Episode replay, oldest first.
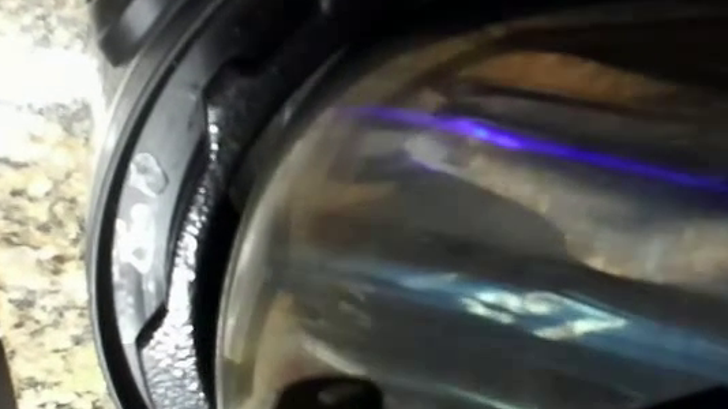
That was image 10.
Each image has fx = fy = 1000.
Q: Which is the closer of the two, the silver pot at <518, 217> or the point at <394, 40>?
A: silver pot at <518, 217>
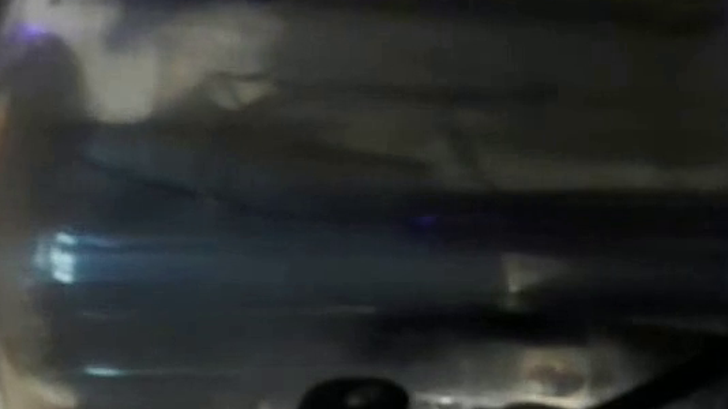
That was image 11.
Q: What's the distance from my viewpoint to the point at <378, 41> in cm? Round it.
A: 15
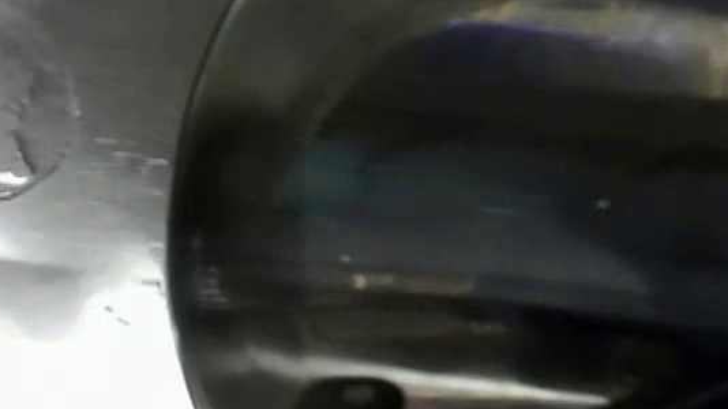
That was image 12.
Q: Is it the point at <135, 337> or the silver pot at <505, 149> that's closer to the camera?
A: silver pot at <505, 149>
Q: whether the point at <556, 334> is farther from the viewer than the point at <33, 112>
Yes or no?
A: no
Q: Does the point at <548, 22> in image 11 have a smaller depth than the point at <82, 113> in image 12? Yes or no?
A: yes
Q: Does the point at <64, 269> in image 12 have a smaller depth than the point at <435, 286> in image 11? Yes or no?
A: no
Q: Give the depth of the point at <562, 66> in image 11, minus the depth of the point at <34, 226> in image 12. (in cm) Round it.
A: -18
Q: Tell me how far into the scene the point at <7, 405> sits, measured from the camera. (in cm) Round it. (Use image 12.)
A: 32
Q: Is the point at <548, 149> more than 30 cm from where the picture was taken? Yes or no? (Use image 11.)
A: no
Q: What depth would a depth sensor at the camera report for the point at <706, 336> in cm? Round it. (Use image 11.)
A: 14
